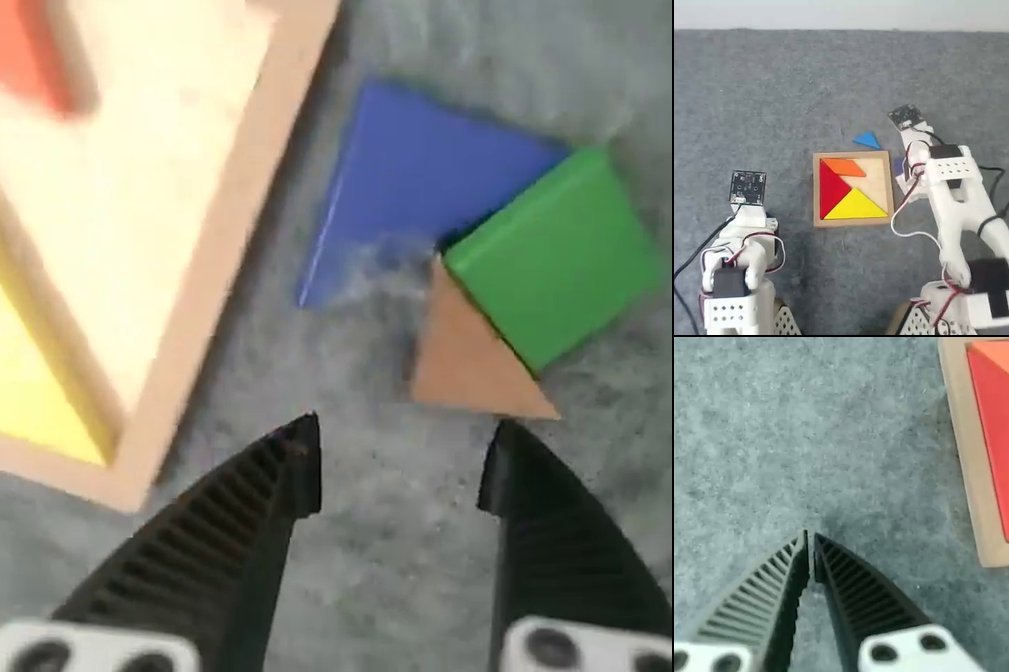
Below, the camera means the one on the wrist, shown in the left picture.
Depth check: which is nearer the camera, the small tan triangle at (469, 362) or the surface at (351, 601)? the small tan triangle at (469, 362)
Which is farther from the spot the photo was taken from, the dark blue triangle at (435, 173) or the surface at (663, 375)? the surface at (663, 375)
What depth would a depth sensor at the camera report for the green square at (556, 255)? about 12.6 centimeters
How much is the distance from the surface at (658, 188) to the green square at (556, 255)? about 3.0 centimeters
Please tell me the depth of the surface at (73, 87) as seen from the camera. about 12.8 centimeters
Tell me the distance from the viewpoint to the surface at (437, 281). about 13.1 centimeters
